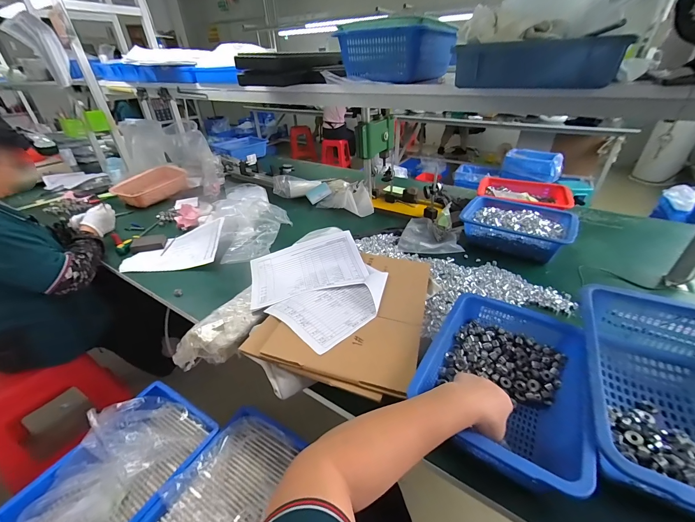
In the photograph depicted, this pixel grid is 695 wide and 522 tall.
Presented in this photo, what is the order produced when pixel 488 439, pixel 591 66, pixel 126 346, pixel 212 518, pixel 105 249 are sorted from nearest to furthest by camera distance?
pixel 488 439 < pixel 591 66 < pixel 212 518 < pixel 105 249 < pixel 126 346

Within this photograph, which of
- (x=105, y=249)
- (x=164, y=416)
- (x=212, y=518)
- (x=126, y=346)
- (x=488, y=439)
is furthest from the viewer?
(x=126, y=346)

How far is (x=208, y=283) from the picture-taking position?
0.858 meters

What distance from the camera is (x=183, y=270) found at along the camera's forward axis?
871 millimetres

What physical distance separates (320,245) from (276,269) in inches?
5.45

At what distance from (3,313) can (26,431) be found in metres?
0.721

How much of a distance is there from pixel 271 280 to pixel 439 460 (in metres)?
0.523

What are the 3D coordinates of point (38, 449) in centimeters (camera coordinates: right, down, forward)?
(-123.0, 75.0, 118.0)

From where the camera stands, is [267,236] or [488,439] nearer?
[488,439]

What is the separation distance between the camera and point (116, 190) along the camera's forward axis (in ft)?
4.290

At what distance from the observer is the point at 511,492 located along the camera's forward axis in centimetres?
40.7

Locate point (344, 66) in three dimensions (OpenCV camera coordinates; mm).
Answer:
(-6, -459, 701)

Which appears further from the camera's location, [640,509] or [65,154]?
[65,154]

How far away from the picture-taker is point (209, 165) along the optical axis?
4.389 feet

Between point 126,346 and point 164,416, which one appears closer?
point 164,416

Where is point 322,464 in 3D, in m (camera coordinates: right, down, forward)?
(-0.024, 0.193, 0.282)

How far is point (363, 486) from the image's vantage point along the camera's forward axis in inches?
12.07

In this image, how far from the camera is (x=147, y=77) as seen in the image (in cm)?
104.5

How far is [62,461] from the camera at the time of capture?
2.472ft

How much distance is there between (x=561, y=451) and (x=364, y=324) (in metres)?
0.343

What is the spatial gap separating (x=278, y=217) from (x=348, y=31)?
2.012 ft

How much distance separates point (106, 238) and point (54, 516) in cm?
74.4

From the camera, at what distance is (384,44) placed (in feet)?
2.051
